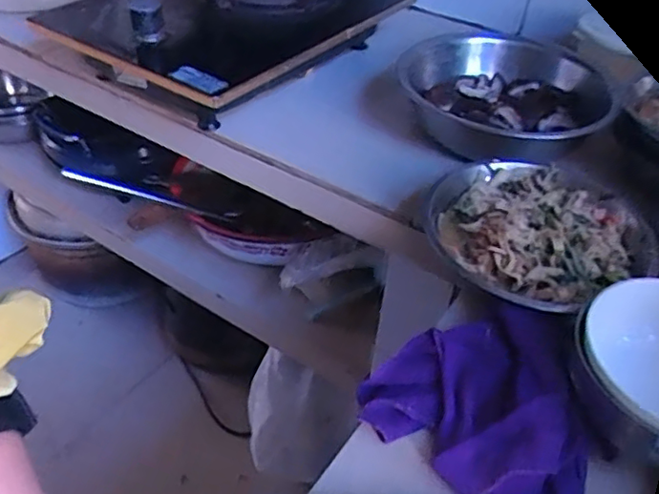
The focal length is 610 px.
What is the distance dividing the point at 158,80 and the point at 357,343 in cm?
50.1

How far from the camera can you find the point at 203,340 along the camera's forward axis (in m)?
1.470

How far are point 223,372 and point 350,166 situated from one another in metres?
0.827

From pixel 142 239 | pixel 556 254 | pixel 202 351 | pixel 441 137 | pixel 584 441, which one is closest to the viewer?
pixel 584 441

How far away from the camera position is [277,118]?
0.833m

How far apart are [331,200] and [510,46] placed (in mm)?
355

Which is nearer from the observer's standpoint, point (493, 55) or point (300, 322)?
point (493, 55)

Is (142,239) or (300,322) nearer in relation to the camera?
(300,322)

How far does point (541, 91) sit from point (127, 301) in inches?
44.54

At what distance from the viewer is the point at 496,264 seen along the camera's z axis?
0.529 metres

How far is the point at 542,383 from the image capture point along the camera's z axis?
0.415m

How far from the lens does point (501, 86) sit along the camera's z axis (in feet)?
2.830

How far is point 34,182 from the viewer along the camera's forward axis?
52.02 inches

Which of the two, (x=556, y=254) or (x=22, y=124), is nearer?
(x=556, y=254)

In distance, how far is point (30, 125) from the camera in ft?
4.281

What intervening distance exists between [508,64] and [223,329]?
898mm

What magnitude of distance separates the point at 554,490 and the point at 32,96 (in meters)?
1.339

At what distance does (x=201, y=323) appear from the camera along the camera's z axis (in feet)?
4.824

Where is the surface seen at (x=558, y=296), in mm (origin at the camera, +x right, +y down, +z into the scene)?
(183, 39, 491)

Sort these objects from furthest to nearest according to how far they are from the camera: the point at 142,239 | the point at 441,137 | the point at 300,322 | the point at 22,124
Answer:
the point at 22,124
the point at 142,239
the point at 300,322
the point at 441,137

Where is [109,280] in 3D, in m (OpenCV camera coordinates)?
(-0.561, 0.086, 1.565)

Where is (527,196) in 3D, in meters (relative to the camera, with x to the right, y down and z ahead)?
(0.190, -0.048, 0.590)

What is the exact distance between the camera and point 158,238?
1.111 metres
